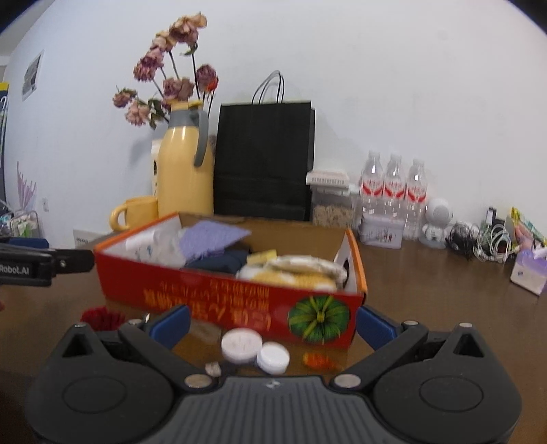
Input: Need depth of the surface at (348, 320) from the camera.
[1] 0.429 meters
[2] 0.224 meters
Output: [2] 0.224 meters
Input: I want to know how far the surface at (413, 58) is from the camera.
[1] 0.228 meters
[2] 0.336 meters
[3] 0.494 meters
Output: [3] 0.494 meters
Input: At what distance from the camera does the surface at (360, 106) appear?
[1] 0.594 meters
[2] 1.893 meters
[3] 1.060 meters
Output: [1] 0.594 meters
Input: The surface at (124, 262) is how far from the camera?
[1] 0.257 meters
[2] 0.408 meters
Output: [1] 0.257 meters
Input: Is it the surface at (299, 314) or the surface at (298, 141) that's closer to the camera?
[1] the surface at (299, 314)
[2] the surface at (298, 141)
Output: [1] the surface at (299, 314)
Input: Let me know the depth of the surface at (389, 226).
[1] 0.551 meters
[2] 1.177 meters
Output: [1] 0.551 meters
